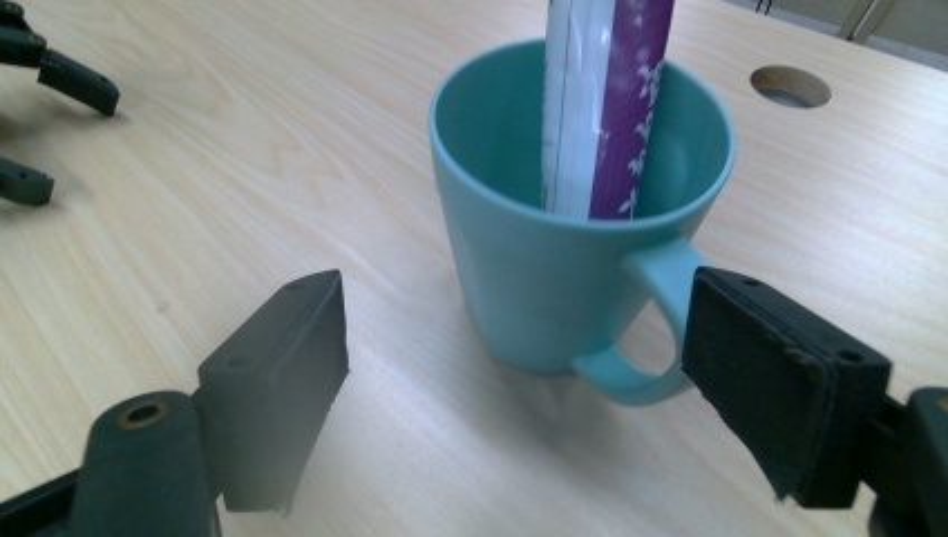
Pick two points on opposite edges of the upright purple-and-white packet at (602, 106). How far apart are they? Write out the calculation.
True size ≈ 3.3 cm
Opposite edges: (545, 102), (652, 111)
Size in the image = √((652 − 545)² + (111 − 102)²) = 107 px
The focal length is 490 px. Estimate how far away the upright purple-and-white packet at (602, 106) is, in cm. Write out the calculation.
Depth = focal length × true size ÷ size in the image = 490 × 3.3 ÷ 107 = 15.1 cm
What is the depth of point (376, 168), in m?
0.278
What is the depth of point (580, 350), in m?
0.173
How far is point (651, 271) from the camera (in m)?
0.118
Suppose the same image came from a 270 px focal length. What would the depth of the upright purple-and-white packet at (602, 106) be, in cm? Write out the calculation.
Depth = focal length × true size ÷ size in the image = 270 × 3.3 ÷ 107 = 8.3 cm
